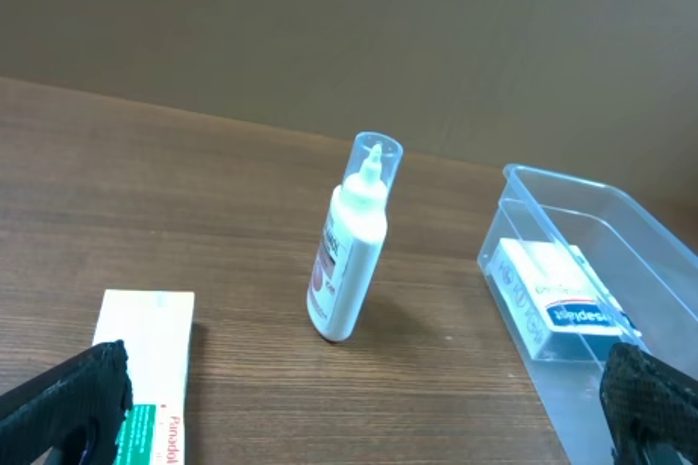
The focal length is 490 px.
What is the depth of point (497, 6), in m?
0.560
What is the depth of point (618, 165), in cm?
71.1
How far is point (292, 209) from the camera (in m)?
0.457
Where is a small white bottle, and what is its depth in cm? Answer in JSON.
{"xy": [356, 224], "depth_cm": 28.8}
